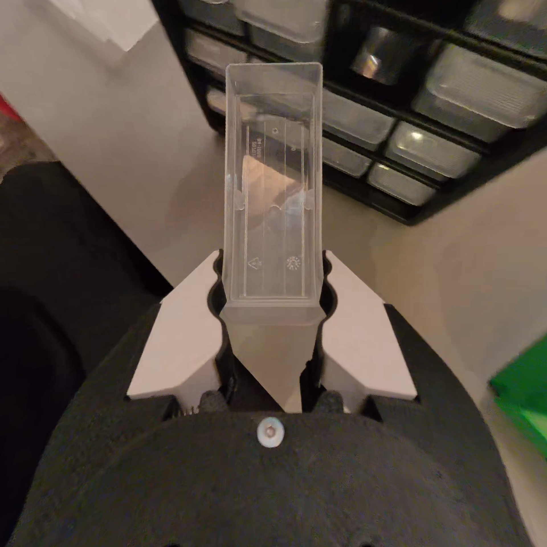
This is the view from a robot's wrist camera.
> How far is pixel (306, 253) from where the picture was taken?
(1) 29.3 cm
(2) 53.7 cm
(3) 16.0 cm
(3) 16.0 cm
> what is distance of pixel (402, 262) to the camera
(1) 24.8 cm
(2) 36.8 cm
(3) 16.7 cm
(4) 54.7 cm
(1) 24.8 cm
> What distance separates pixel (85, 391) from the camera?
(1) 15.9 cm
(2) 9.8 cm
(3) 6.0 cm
(3) 6.0 cm
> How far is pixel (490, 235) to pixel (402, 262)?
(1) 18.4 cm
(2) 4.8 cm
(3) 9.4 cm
(3) 9.4 cm
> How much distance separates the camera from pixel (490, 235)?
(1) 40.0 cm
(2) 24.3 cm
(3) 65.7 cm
(2) 24.3 cm
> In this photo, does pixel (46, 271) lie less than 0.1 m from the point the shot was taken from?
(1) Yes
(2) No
(2) No
